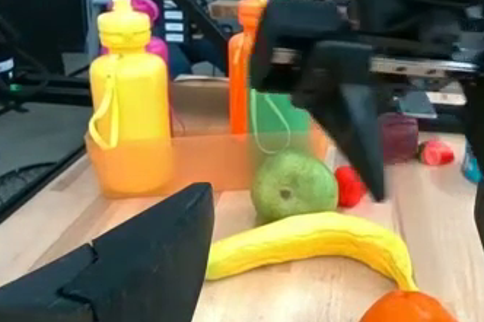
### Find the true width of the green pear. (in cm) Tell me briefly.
Best guess: 7.5 centimeters.

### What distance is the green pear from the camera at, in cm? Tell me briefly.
About 42.0 centimeters.

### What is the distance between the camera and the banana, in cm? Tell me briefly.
Estimated at 39.5 centimeters.

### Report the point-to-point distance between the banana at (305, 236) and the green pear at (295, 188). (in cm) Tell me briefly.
Best guess: 4.5 centimeters.

